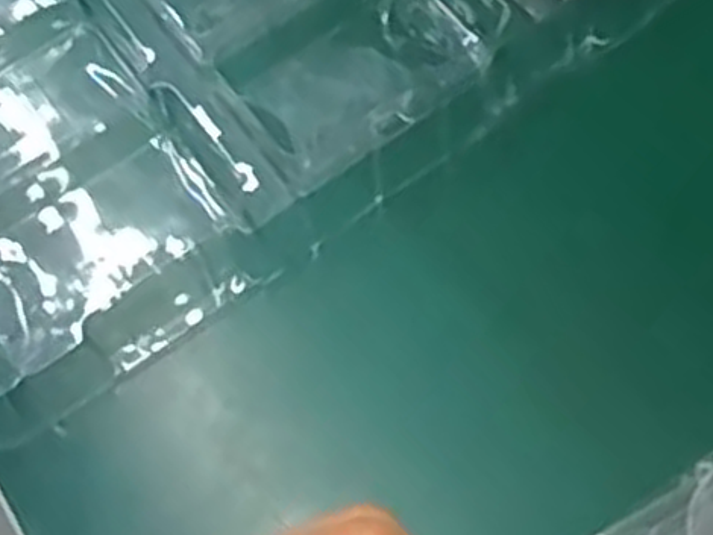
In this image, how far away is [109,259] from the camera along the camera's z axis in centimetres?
31.0

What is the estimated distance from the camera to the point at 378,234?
1.051ft

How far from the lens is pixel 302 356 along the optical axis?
1.041 feet

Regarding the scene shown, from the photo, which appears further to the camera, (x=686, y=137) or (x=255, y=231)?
(x=686, y=137)

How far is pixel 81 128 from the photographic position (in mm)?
326

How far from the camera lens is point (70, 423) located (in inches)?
11.79

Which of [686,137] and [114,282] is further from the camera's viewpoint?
[686,137]

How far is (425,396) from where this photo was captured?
324 millimetres

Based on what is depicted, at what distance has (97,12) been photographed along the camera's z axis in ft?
1.102

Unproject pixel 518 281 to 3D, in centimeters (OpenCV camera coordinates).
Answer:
(4.8, 0.4, 32.8)

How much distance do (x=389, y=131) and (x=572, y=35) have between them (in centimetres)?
6.8

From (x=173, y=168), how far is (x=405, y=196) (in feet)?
0.231

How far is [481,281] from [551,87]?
0.065 metres

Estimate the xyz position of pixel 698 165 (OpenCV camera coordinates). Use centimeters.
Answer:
(10.7, -3.2, 34.0)

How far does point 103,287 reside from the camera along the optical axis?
306mm

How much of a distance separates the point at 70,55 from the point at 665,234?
0.194 m

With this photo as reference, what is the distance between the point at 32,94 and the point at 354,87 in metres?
0.102

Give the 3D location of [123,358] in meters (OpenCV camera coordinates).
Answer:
(-0.065, 0.025, 0.301)

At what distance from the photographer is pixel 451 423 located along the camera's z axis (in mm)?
325

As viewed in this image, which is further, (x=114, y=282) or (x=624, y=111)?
(x=624, y=111)

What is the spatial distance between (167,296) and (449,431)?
0.091 metres
